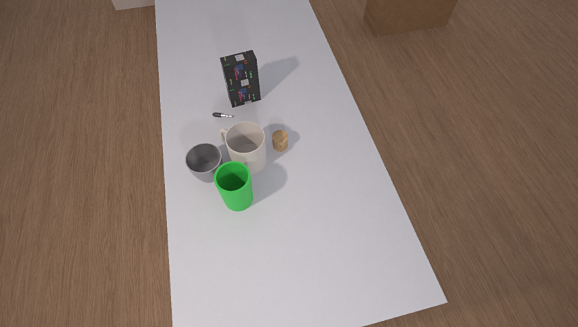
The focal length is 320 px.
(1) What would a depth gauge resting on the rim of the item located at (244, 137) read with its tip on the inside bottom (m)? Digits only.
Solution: 0.083
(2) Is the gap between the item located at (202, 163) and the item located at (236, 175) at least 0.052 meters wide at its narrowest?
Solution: no
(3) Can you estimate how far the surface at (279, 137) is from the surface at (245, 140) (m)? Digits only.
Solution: 0.083
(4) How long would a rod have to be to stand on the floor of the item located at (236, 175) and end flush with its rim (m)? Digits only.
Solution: 0.092
